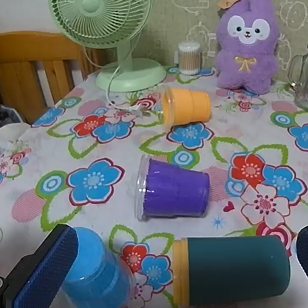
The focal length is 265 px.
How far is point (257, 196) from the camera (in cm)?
34.2
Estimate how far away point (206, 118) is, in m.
0.461
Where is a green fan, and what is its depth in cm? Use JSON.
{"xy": [103, 8], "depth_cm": 42.0}
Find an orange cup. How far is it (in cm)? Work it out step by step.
Pixel: (185, 105)
Opposite edges: (184, 88), (187, 124)
Size in pixels = sqrt((187 - 184)^2 + (124 - 88)^2) = 36 px
Real size: about 6.1 cm
Depth = focal length * real size / size in pixels = 265 * 6.1 / 36 = 44.9 cm
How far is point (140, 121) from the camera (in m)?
0.483
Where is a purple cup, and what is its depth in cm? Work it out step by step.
Pixel: (174, 188)
Opposite edges: (137, 186), (208, 196)
Size in pixels = sqrt((208 - 137)^2 + (196 - 186)^2) = 72 px
Real size: about 7.9 cm
Depth = focal length * real size / size in pixels = 265 * 7.9 / 72 = 29.1 cm
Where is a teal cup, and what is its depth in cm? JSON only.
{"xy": [233, 270], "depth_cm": 21.0}
